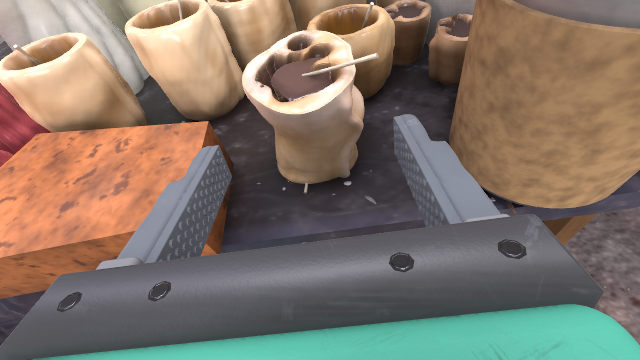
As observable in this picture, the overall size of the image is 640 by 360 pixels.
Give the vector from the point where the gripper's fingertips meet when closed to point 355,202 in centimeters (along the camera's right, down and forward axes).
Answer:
(3.0, 3.1, 4.8)

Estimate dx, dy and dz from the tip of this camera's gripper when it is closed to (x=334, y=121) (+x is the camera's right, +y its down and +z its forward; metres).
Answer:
(0.014, -0.016, 0.010)

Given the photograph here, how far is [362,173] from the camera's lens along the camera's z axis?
0.701 ft

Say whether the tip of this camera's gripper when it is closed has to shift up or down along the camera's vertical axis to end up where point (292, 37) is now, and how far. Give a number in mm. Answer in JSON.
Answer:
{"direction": "up", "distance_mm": 74}

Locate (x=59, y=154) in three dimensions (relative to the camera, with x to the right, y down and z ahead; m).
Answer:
(-0.180, -0.018, 0.208)

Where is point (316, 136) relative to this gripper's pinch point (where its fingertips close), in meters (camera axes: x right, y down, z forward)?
(0.004, -0.009, 0.020)

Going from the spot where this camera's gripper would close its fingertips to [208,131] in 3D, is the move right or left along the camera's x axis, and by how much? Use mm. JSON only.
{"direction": "left", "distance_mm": 69}

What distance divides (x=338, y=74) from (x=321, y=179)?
0.074m

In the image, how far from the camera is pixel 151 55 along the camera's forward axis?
22.4 centimetres

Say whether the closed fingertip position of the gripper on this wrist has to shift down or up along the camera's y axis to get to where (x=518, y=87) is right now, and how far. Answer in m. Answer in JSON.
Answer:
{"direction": "up", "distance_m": 0.023}

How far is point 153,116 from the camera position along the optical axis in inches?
11.73

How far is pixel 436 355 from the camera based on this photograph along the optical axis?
0.044 m

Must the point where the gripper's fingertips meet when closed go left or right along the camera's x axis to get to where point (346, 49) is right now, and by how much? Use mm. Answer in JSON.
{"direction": "right", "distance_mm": 21}

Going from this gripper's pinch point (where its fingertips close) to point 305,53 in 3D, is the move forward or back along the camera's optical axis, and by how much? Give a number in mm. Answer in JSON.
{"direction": "forward", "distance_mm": 25}

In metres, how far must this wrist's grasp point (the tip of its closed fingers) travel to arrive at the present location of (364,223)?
0.067

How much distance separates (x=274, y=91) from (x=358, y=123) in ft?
0.190

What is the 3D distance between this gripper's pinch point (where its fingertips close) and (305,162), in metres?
0.043

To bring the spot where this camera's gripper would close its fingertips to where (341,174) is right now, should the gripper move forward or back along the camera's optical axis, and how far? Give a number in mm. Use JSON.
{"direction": "forward", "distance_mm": 57}

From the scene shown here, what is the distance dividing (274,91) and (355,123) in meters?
0.057

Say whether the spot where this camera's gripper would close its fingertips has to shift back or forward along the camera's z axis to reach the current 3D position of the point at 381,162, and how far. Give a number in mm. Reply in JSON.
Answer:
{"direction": "forward", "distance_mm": 65}
